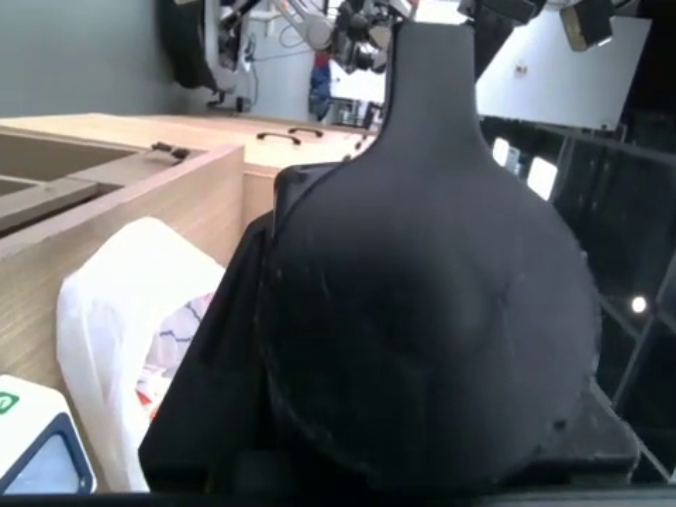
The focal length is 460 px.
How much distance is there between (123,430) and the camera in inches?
14.90

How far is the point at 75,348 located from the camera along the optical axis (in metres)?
0.359

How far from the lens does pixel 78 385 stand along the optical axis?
1.192ft

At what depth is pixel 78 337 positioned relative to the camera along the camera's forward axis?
35.8 centimetres

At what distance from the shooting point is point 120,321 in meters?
0.351

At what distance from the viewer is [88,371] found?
0.358m

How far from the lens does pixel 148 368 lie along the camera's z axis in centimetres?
44.6
